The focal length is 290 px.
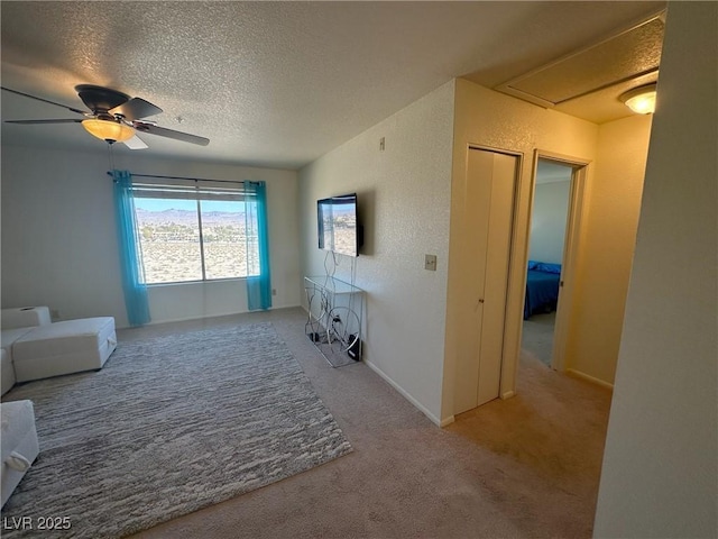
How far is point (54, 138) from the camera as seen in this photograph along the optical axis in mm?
3102

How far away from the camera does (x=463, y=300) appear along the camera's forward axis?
6.91 ft

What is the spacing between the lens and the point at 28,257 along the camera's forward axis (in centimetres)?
359

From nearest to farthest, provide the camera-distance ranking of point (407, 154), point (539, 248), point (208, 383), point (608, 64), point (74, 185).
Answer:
1. point (608, 64)
2. point (407, 154)
3. point (208, 383)
4. point (74, 185)
5. point (539, 248)

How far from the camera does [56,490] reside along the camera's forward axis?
1593mm

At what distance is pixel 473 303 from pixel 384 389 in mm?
1134

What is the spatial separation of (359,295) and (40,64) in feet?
9.20

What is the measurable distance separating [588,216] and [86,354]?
5023 millimetres

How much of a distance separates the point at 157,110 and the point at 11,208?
330 cm

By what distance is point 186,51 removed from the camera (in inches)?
60.6

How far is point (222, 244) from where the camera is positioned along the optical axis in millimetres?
4660

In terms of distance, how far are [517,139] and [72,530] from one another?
346 cm

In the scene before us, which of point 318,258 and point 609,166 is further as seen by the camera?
point 318,258

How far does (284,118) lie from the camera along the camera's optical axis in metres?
2.51

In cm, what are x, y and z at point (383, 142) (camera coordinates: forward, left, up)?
(256, -22, 114)

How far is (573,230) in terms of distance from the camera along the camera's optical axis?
2.74 metres

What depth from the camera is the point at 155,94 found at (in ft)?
6.79

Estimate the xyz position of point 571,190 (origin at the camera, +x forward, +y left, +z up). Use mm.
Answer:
(2730, -2023, 753)

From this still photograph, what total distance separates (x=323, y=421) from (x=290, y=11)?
2.43 m

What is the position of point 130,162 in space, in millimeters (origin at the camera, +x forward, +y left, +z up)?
(3930, 3126, 1467)

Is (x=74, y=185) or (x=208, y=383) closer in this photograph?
(x=208, y=383)

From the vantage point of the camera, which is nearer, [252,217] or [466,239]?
[466,239]

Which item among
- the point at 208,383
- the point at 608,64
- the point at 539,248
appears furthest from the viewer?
the point at 539,248
